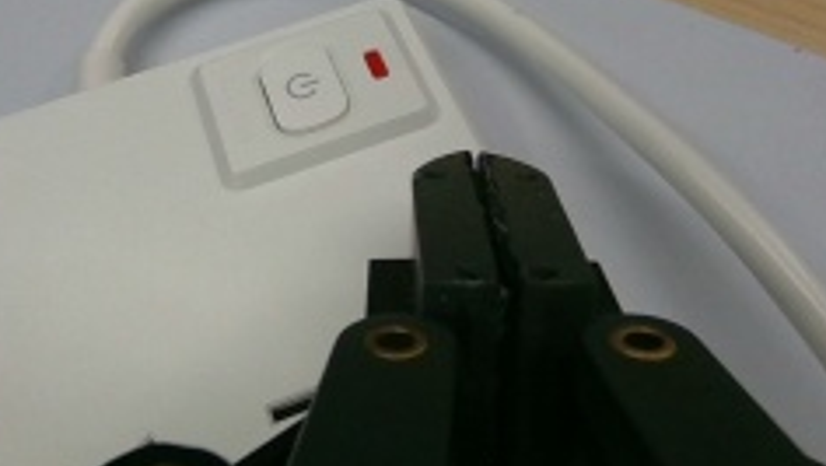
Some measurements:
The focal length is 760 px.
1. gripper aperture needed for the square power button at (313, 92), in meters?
Somewhere near 0.038 m.
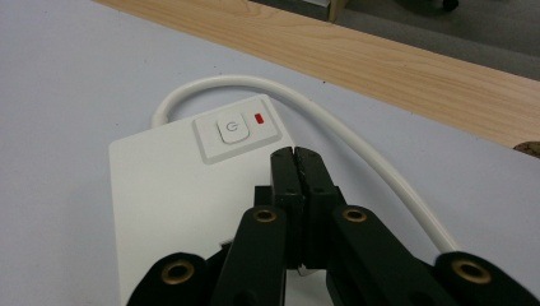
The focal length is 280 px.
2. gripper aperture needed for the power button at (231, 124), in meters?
Somewhere near 0.012 m.
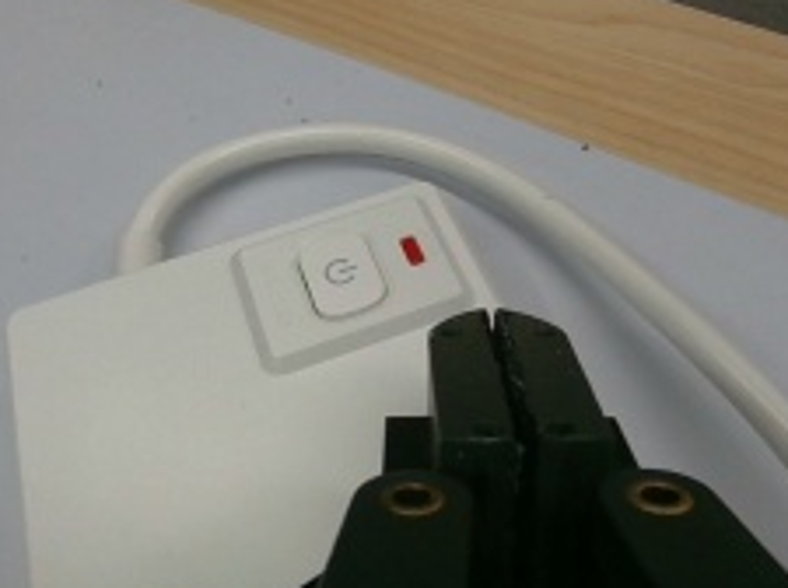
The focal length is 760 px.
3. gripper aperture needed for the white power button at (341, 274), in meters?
Somewhere near 0.012 m.
